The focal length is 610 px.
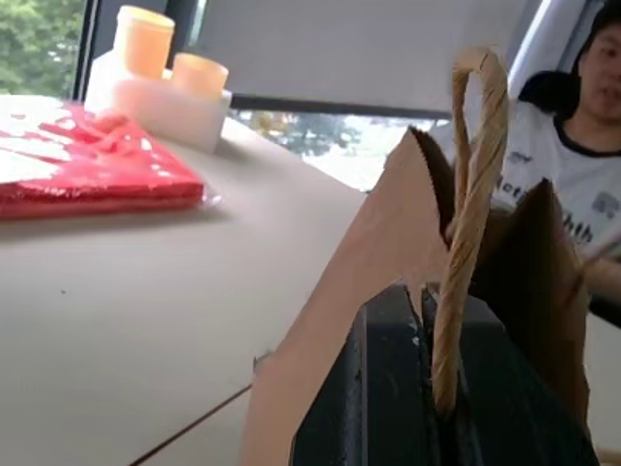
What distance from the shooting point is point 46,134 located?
0.542 meters

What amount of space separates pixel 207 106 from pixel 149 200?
0.195 meters

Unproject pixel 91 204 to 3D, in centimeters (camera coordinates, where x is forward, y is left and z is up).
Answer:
(48.2, 16.9, 2.1)

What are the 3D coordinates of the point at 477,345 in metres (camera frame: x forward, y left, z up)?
(0.069, -0.020, -0.013)

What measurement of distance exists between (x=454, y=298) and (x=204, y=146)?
0.657 metres

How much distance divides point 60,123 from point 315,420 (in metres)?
0.571

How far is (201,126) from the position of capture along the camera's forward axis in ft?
2.244

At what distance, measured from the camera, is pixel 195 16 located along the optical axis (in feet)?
3.328

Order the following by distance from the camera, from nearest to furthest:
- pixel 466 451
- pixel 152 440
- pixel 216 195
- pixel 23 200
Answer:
pixel 466 451 < pixel 152 440 < pixel 23 200 < pixel 216 195

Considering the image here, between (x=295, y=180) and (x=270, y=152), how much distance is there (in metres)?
0.078

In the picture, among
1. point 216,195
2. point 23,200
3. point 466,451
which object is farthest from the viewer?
point 216,195

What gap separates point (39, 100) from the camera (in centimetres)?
60.5

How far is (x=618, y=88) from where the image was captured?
39.83 inches

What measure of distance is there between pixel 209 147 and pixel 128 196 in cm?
21.9

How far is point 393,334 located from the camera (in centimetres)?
7.2

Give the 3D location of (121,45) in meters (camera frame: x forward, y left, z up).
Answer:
(0.665, 0.199, 0.198)

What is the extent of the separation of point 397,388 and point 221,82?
0.674m

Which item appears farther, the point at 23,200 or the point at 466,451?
the point at 23,200

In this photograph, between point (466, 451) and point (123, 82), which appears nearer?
point (466, 451)

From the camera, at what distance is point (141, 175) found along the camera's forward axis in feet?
1.752

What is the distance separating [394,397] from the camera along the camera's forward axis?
0.204ft

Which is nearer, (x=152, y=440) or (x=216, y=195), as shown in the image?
(x=152, y=440)

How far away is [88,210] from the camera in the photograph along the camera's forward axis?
48.3 cm
